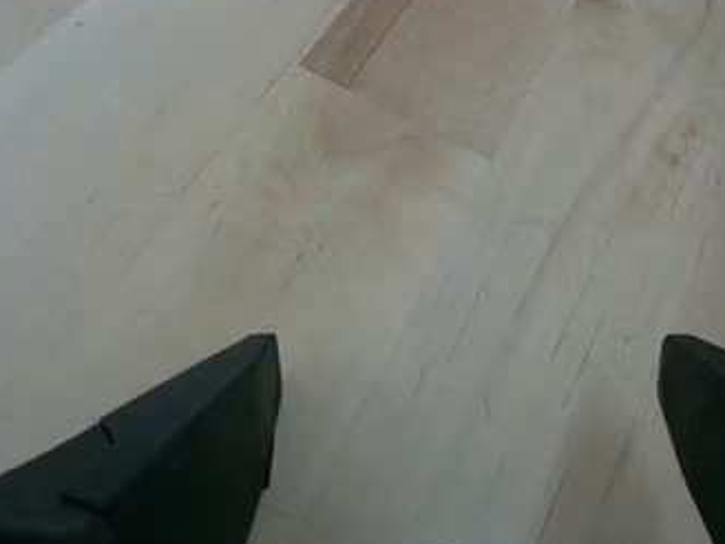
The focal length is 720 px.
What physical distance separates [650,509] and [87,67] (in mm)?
128

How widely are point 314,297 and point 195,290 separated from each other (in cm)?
2.0

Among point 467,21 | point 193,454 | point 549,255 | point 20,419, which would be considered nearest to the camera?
point 193,454

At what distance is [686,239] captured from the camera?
0.454ft

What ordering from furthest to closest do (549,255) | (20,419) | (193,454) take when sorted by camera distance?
(549,255) > (20,419) > (193,454)

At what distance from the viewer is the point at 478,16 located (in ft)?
0.527

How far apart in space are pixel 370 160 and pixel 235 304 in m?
0.039

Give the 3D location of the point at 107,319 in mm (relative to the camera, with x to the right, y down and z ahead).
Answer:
(-40, 7, 116)

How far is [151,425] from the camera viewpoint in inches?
3.02

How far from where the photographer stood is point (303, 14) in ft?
0.503

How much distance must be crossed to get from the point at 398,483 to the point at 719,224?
85mm

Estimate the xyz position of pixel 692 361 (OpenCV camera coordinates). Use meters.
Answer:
(0.045, 0.012, 0.096)

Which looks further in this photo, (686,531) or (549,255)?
(549,255)

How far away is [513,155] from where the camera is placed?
14.3 centimetres

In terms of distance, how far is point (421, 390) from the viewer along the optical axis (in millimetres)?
117

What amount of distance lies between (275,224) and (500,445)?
5.4 centimetres

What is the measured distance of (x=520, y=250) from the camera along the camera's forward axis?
0.132m

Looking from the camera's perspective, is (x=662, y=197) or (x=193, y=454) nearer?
(x=193, y=454)

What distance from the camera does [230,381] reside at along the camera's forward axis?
0.088m

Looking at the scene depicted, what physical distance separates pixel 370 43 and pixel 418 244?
5.0cm

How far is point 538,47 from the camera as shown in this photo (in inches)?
6.24

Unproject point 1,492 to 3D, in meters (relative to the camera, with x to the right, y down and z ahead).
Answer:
(-0.031, 0.019, 0.064)

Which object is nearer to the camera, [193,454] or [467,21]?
[193,454]
